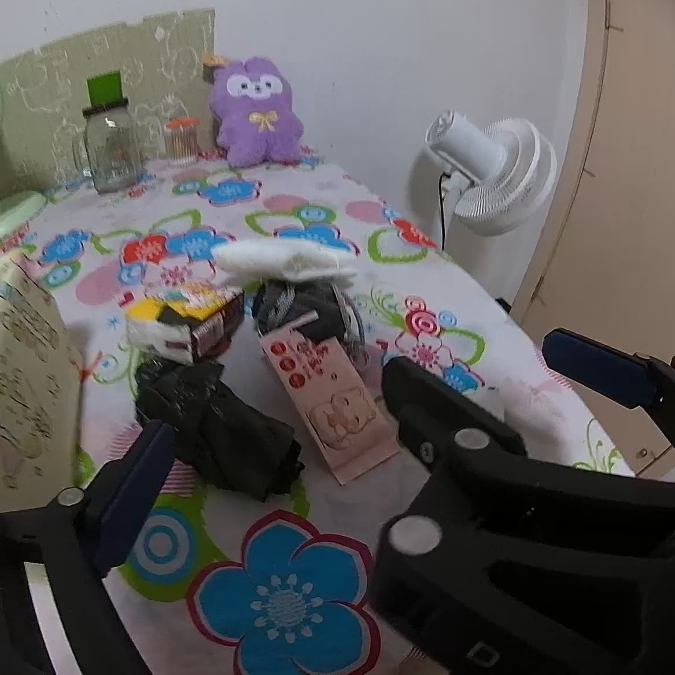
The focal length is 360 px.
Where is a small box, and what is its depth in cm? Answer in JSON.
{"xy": [187, 323], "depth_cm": 19.2}
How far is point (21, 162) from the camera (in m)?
0.464
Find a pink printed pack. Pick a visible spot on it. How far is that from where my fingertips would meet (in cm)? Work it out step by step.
Where the fingertips would meet: at (298, 420), depth ≈ 13.1 cm
Pink printed pack: at (331, 398), depth ≈ 18.7 cm
Ahead = object depth - fingertip depth = 18.7 - 13.1 = 5.6 cm
Right of the fingertips ≈ 1.7 cm
Down from the fingertips ≈ 0.3 cm
Distance = √(ahead² + right² + down²) = √(5.6² + 1.7² + 0.3²) = 5.9 cm
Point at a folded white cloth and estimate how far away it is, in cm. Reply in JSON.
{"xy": [285, 265], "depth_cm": 20.6}
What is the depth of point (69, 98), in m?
0.431
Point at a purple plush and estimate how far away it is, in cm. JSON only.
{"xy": [259, 114], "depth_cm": 47.4}
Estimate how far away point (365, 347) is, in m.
0.233
